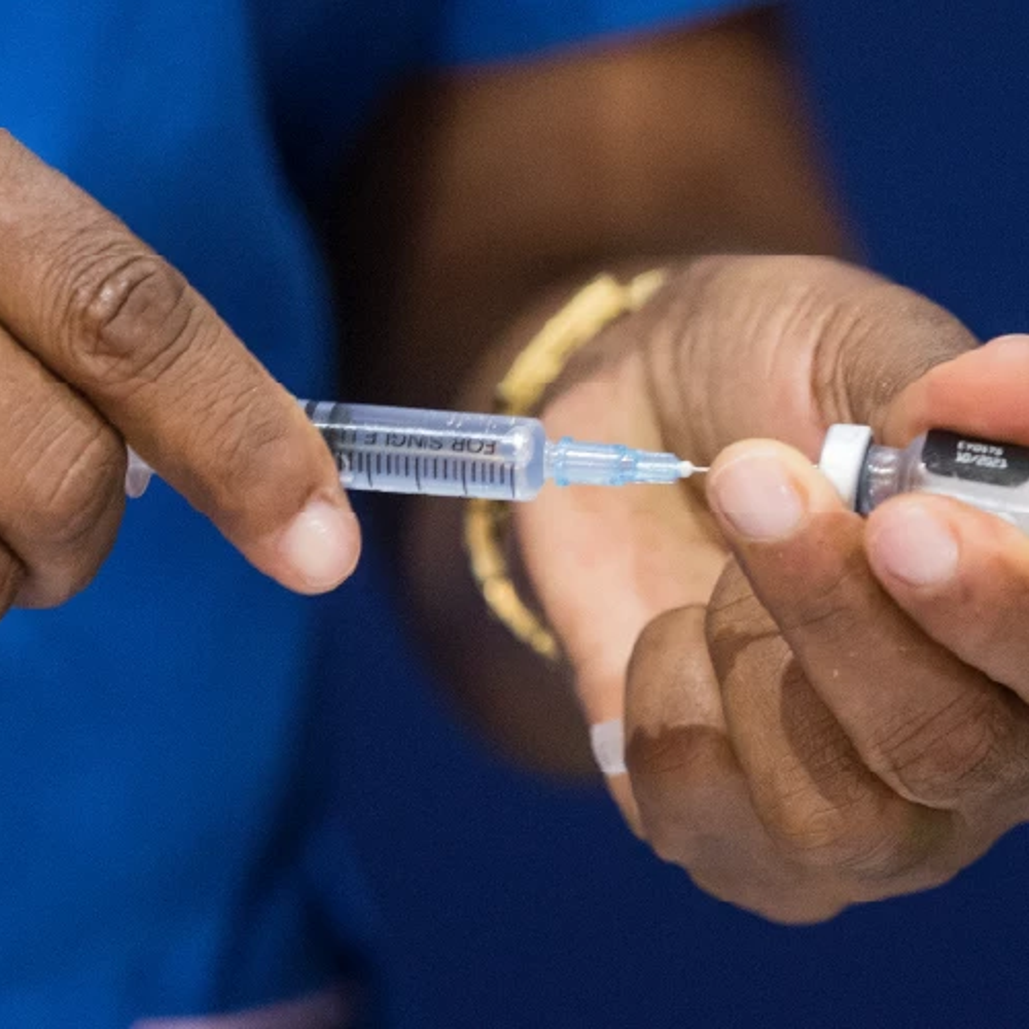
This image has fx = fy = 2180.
**Question:** The gold bracelet at (525, 402): how much farther than the small glass vial at (951, 476)?
a: 10.0 cm
b: 21.1 cm
**Answer:** a

**Question:** Find the depth of point (748, 375).
a: 32.9 cm
b: 83.4 cm
c: 52.4 cm
**Answer:** a

**Question:** does point (486, 149) exceed 20 cm in distance from the camera
a: No
b: Yes
**Answer:** b

**Question:** At what distance from the camera does point (221, 235) appear?
a: 17.0 cm
b: 34.5 cm
c: 8.4 cm
d: 4.1 cm
**Answer:** b

**Question:** what depth is point (684, 348) at
a: 34.6 cm
b: 22.0 cm
c: 13.9 cm
d: 54.6 cm
**Answer:** a

